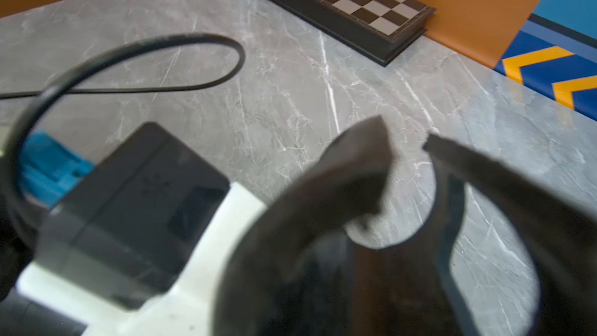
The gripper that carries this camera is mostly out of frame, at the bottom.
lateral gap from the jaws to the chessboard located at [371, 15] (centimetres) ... right by 8.1
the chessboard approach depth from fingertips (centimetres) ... 42.4
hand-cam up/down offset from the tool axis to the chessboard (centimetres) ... up by 8.3
